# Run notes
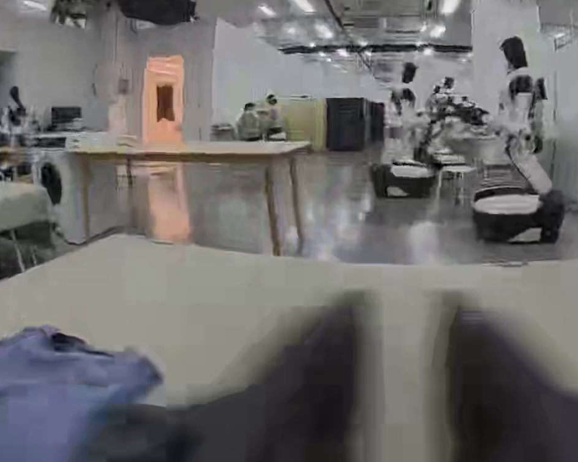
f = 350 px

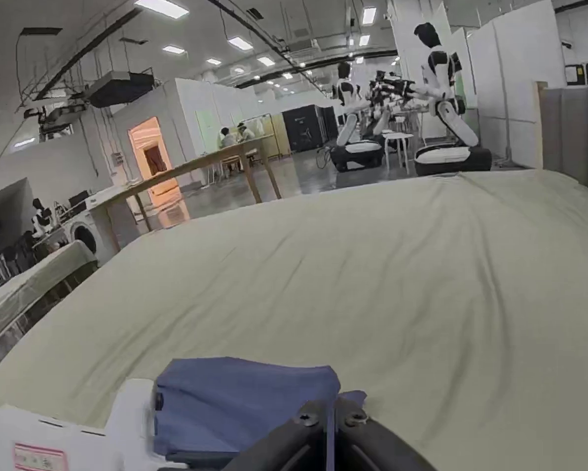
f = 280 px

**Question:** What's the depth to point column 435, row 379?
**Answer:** Maybe 23 centimeters.

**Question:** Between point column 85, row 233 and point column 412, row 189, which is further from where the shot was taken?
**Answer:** Farther: point column 85, row 233

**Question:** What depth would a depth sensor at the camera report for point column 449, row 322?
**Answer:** Maybe 30 centimeters.

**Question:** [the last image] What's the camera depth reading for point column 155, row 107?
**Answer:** The camera is 645 centimeters from point column 155, row 107.

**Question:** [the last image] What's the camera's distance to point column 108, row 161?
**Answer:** Close to 653 centimeters.

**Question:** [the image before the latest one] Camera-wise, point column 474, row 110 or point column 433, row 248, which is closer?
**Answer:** It's point column 474, row 110.

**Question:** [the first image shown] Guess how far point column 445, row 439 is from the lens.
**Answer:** It's about 44 centimeters away.

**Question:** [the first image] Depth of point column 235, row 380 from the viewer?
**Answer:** Around 64 centimeters.

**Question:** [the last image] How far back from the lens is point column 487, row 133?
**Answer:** It's roughly 292 centimeters from the lens.

